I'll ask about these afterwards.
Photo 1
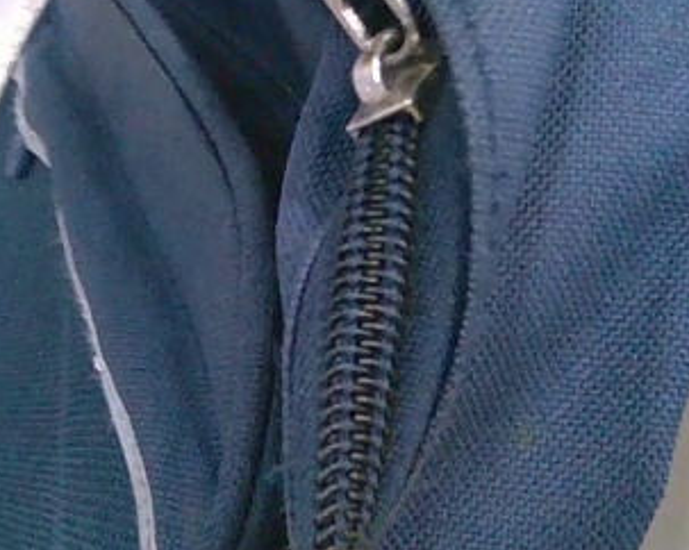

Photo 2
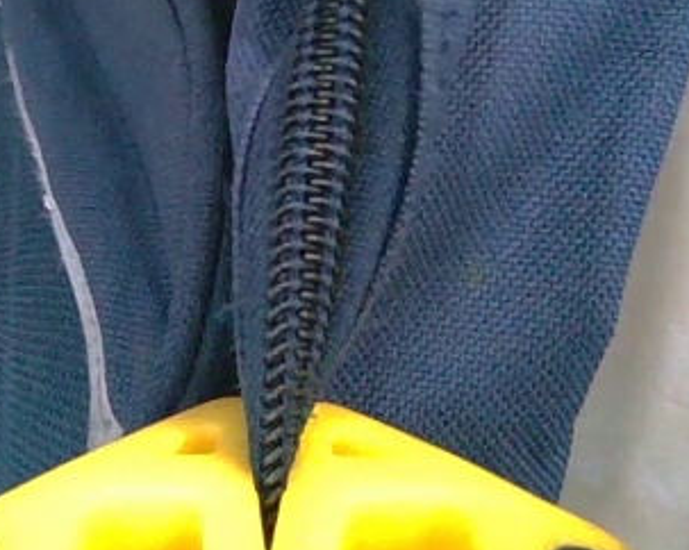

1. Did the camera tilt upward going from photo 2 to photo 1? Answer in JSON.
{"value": "yes"}
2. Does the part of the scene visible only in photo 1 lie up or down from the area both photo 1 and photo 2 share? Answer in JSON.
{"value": "up"}
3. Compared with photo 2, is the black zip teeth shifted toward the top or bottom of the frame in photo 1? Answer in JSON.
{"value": "bottom"}
